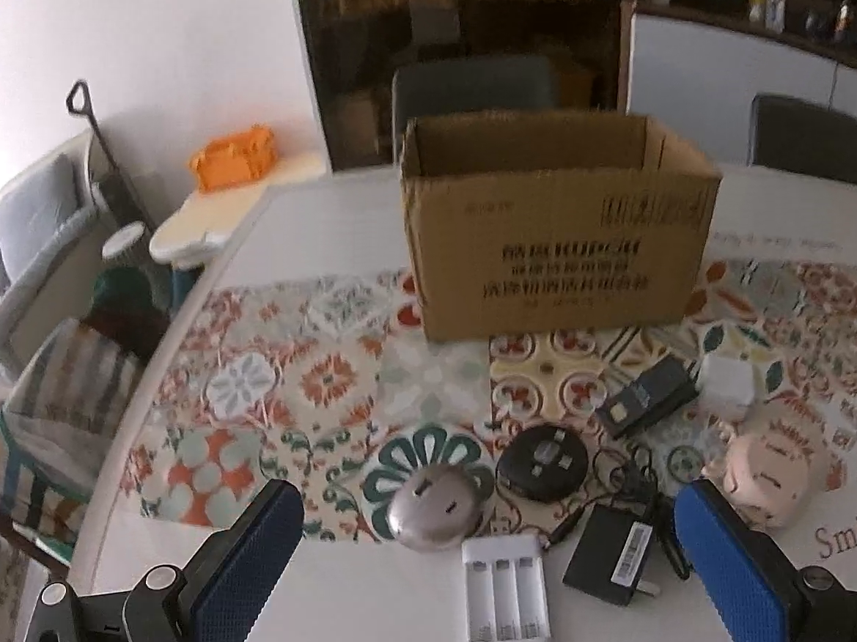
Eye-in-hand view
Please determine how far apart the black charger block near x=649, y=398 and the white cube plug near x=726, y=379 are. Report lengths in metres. 0.074 metres
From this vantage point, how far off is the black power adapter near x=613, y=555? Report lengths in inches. 8.9 inches
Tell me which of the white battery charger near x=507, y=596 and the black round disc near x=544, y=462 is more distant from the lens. The black round disc
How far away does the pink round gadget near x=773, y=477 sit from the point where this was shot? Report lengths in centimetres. 24.0 centimetres
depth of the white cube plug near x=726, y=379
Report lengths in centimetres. 30.6 centimetres
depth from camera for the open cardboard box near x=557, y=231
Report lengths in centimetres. 30.5 centimetres
